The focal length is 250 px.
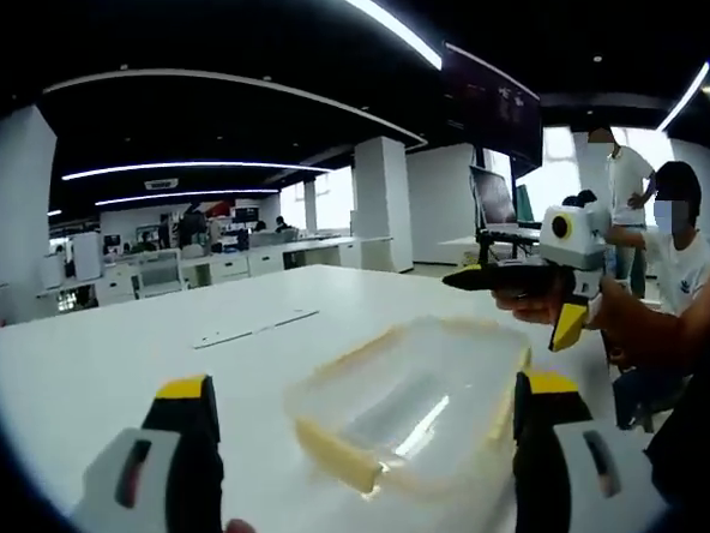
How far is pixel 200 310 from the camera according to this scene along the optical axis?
1.979ft

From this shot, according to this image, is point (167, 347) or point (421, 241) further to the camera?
point (421, 241)

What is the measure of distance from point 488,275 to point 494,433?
0.648ft

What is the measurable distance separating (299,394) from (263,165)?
557.0 cm

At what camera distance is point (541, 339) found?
0.32 m

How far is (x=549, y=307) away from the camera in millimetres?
226

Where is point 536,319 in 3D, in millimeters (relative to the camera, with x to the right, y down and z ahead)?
(222, 67, 247)

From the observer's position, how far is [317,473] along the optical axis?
15.5cm

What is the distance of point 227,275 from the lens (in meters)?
2.20

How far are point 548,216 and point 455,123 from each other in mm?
644

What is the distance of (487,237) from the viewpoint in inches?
30.44

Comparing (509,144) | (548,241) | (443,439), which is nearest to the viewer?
(443,439)

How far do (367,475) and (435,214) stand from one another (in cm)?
514.1

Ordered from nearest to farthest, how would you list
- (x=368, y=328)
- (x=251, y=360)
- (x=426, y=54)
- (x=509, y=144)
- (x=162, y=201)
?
(x=251, y=360)
(x=368, y=328)
(x=509, y=144)
(x=426, y=54)
(x=162, y=201)

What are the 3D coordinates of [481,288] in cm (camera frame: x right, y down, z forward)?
(14.6, 2.6, 26.6)

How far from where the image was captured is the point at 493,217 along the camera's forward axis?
79.8 centimetres

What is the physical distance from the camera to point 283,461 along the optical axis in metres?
0.17

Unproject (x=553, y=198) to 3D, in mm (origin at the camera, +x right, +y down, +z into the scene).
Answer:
(3520, -1191, 3354)

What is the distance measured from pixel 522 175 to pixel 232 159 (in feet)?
17.01

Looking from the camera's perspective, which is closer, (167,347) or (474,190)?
(167,347)

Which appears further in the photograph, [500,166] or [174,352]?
[500,166]

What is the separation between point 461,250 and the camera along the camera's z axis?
7.026 ft

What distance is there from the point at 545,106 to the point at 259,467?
497.7 centimetres
